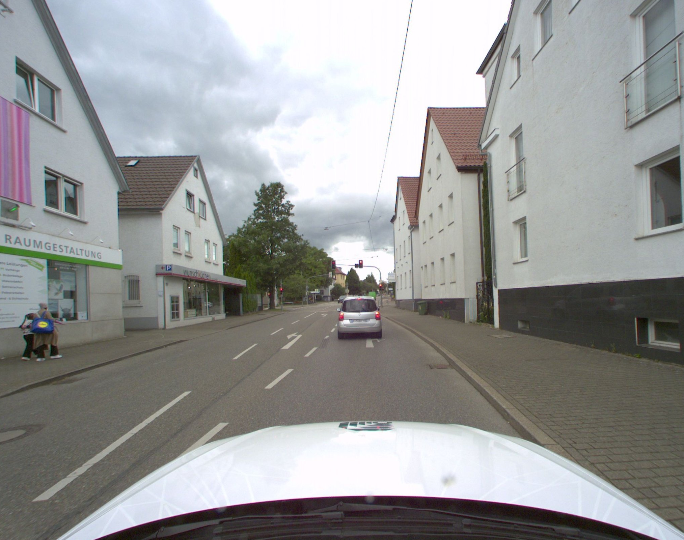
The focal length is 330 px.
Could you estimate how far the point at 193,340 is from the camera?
568 inches

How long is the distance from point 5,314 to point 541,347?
49.0 ft

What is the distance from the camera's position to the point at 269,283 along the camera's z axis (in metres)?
45.9

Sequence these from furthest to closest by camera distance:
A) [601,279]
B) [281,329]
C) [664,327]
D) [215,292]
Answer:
[215,292] > [281,329] > [601,279] > [664,327]

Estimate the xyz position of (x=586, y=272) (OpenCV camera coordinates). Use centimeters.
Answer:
(582, 6, 746)

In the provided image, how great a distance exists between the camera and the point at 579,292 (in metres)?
7.71

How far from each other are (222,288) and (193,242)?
5902 millimetres

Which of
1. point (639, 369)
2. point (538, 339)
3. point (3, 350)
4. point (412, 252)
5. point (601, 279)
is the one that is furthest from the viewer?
point (412, 252)

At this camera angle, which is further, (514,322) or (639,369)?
(514,322)

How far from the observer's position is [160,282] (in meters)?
18.7

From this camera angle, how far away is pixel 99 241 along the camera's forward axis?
43.9 ft

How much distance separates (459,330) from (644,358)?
21.6ft

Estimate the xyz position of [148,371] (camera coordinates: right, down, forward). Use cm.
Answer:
(-454, 238, 783)

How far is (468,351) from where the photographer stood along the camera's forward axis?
7930 mm

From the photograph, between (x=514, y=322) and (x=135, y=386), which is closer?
(x=135, y=386)

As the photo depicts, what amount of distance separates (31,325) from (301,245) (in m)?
37.5

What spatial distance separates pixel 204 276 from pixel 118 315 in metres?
8.37

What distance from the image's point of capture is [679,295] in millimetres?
5264

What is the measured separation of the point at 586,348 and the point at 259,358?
7.98m

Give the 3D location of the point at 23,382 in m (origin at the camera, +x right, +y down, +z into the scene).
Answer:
(-6.54, 2.32, 6.99)

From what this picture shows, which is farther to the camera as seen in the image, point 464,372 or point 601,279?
point 601,279

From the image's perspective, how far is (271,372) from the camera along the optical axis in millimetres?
6761

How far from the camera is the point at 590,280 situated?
24.1ft
